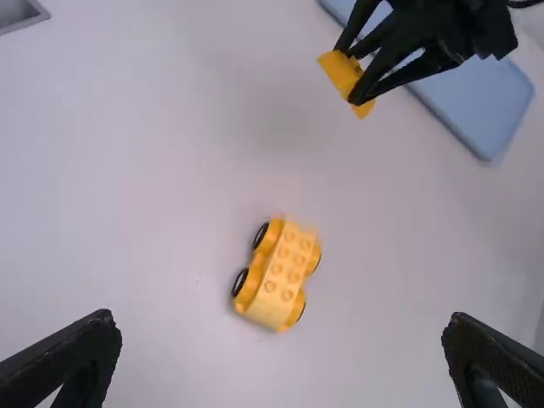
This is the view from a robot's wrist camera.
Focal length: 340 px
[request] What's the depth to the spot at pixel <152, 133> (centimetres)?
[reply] 33.3 centimetres
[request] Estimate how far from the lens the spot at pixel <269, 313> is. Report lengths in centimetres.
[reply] 26.9 centimetres
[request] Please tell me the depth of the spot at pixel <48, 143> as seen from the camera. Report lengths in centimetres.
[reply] 29.6 centimetres
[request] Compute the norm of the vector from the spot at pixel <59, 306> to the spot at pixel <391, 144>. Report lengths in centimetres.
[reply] 40.2 centimetres
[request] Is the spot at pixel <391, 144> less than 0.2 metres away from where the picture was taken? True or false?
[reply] False
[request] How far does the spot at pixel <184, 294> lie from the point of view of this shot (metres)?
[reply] 0.287 metres
